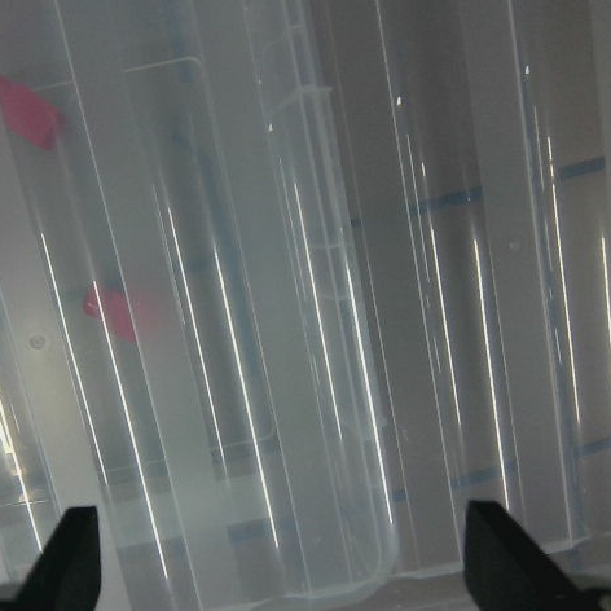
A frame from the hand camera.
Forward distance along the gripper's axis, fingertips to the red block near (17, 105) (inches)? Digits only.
12.0
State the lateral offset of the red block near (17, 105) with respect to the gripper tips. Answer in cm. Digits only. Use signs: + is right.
-17.5
